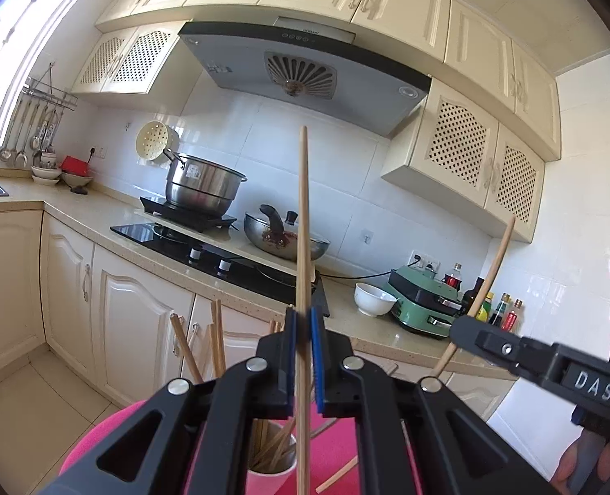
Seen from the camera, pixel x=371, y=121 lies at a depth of 95.5 cm.
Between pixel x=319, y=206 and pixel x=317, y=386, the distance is 106.0 cm.
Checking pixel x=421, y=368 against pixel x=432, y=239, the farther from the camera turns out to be pixel x=432, y=239.
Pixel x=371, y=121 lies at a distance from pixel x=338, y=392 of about 109.6 cm.
